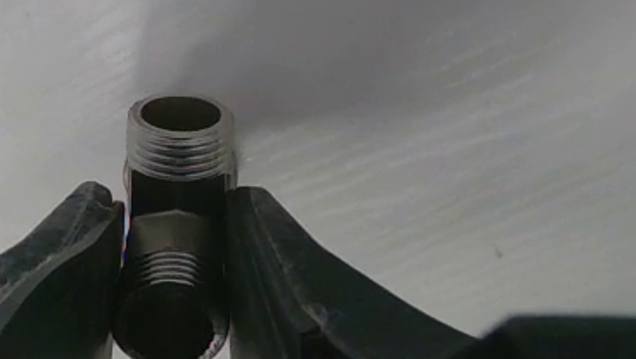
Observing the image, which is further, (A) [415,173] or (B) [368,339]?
(A) [415,173]

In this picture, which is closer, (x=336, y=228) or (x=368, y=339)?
(x=368, y=339)

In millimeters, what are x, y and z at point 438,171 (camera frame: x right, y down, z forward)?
(25, -2, 170)

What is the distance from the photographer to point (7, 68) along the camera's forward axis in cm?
15.3

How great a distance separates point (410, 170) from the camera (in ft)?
0.557

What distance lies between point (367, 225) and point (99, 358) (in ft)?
0.266

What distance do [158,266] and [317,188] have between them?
59 mm

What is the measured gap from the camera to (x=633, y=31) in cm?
14.9

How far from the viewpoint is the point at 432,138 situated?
0.165 metres

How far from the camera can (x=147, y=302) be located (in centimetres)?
12.1

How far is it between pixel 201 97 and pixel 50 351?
9.3 centimetres

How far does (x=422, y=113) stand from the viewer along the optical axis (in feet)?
0.527

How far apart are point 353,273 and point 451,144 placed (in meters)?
0.071

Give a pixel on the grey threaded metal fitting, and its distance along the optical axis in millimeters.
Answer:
(173, 225), 130 millimeters

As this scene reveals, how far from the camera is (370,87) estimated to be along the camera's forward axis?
0.156m

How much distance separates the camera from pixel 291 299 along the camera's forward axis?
0.089 m

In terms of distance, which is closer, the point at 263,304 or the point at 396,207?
the point at 263,304

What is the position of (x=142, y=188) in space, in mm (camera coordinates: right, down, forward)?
(-32, 2, 134)
